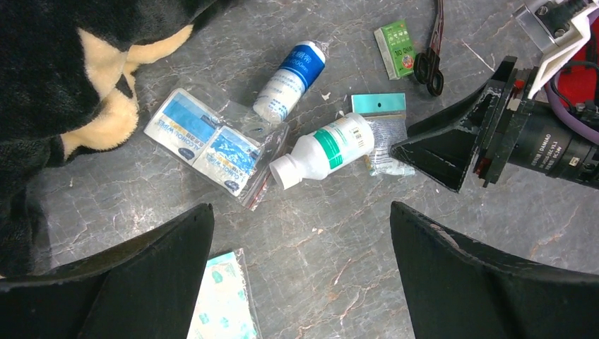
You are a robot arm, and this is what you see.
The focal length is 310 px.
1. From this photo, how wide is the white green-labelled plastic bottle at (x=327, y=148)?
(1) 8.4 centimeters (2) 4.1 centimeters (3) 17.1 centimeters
2
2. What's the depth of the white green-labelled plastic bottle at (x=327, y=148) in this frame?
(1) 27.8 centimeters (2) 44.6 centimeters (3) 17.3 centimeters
1
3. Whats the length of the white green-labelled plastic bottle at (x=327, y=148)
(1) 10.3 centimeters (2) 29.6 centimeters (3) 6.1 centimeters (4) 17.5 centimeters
1
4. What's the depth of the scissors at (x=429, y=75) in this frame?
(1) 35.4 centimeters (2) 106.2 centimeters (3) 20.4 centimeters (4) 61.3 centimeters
1
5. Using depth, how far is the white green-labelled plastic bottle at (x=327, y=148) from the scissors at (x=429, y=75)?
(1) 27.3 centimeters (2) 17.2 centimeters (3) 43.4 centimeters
2
